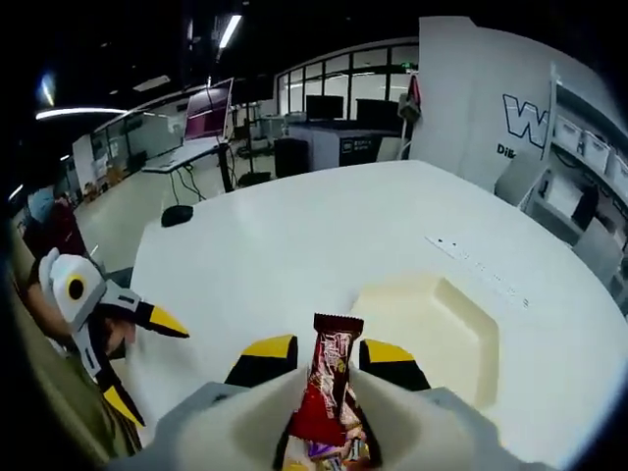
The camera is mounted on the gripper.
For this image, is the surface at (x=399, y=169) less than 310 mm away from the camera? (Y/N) N
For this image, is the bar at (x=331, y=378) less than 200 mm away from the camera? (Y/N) Y
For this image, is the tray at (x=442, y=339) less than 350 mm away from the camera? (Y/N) Y
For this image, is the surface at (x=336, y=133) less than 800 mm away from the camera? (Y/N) N
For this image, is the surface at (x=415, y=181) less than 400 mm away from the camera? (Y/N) N
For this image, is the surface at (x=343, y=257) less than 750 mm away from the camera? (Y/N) Y
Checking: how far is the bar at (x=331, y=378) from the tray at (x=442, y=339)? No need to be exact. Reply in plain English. 176 mm
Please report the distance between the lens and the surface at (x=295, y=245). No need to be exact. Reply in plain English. 359 mm from the camera.
